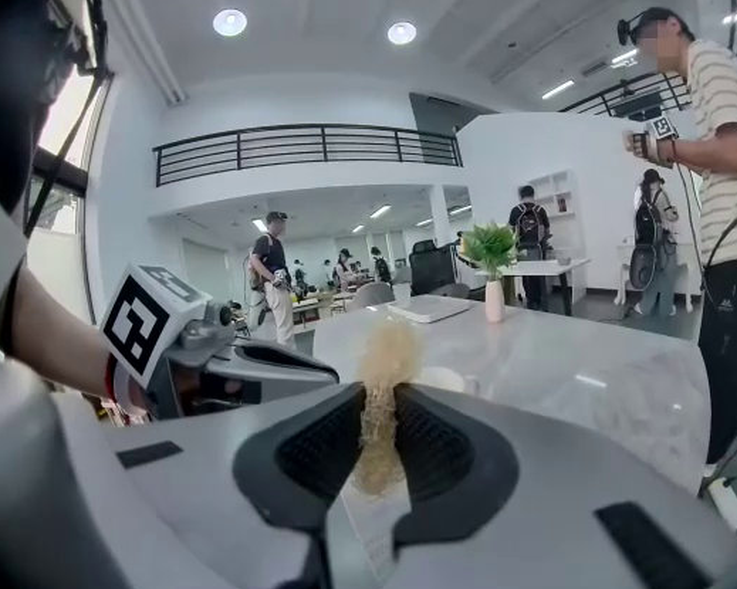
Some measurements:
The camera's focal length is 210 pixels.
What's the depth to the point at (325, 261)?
562.8cm
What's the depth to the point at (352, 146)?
335.9cm
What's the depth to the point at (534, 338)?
42.5cm
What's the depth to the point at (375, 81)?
323.8cm
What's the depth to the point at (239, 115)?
272.3cm
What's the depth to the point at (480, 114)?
409.8cm
